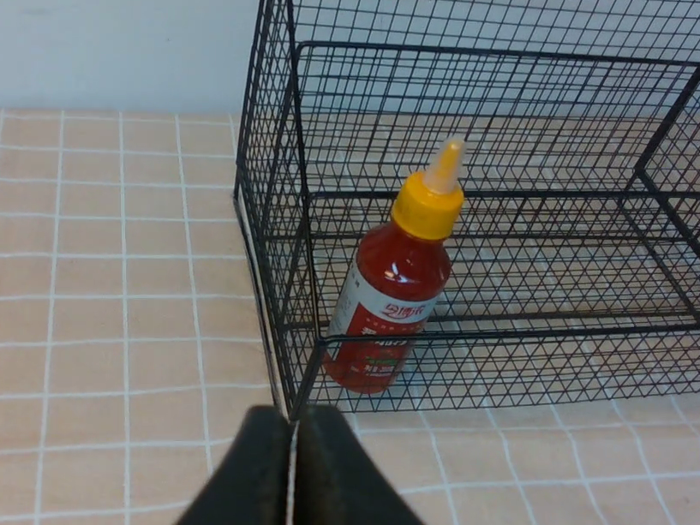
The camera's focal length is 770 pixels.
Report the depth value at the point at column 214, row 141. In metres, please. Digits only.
0.668
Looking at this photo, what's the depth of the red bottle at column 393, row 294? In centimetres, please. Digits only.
40.4
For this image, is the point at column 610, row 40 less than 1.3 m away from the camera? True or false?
True
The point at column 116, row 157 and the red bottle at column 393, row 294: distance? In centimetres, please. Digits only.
32.6
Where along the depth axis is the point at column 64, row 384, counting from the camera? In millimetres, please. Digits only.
468
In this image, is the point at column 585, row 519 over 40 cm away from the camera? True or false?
True
